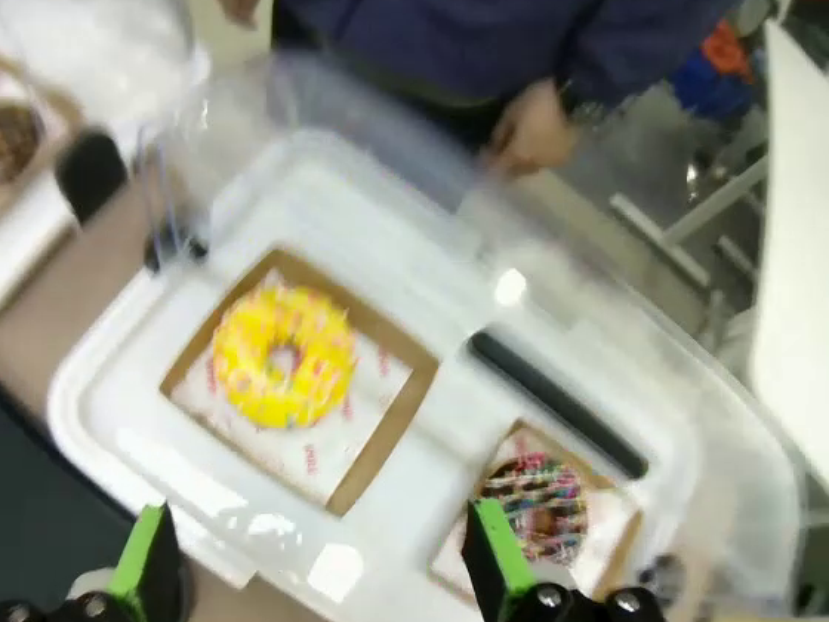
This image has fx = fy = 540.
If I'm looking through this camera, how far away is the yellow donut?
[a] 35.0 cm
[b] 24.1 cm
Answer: a
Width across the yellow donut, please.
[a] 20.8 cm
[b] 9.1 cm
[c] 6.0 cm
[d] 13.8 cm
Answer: b
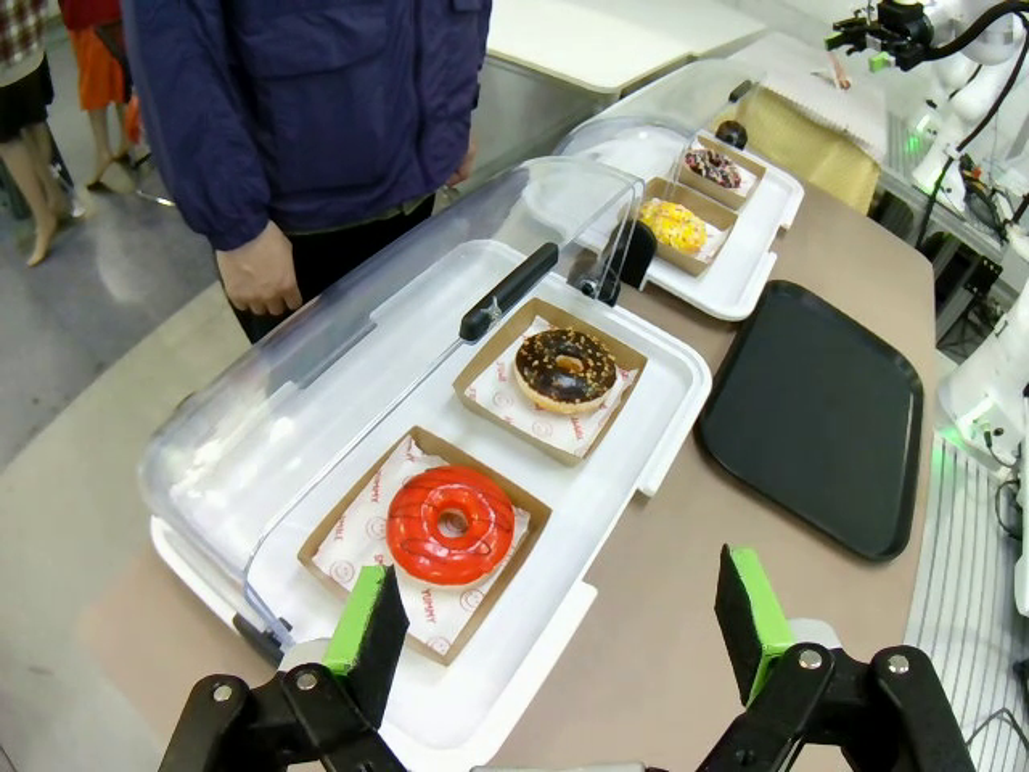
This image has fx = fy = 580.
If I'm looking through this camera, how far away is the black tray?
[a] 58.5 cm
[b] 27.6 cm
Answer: a
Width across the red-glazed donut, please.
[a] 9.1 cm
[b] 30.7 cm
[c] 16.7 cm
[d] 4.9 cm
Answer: a
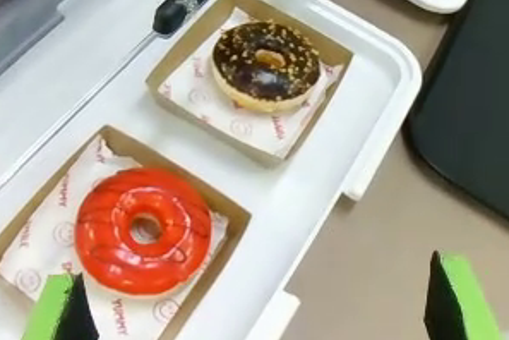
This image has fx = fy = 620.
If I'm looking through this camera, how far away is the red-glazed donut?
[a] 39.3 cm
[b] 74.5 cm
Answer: a
